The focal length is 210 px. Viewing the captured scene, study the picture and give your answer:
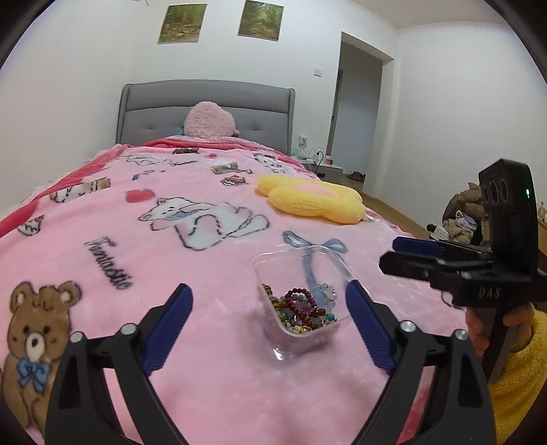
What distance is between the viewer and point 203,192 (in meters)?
0.559

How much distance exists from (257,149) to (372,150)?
1.851 metres

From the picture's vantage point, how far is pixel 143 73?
1.237 metres

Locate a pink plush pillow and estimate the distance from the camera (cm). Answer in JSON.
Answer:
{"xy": [209, 120], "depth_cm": 139.4}

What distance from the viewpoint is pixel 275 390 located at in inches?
5.58

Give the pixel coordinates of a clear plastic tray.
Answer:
(297, 255)

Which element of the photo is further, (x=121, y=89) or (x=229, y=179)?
(x=121, y=89)

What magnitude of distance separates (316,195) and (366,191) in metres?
2.530

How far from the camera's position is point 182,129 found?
55.95 inches

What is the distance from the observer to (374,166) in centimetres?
248.1

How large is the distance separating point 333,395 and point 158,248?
29.8cm

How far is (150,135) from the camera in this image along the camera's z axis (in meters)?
1.379

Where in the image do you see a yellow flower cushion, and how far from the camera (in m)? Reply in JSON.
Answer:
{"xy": [311, 199], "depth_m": 0.500}

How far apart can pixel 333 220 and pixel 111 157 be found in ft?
3.914

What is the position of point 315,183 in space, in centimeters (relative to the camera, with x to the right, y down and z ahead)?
(13.9, -14.4, 63.1)

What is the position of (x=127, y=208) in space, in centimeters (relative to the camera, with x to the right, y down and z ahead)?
(-33.1, -4.9, 40.2)

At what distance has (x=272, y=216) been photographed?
47.4 cm

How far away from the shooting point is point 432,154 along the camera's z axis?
1607 mm

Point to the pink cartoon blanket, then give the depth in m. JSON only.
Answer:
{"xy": [171, 240], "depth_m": 0.313}

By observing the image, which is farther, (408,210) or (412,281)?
(408,210)
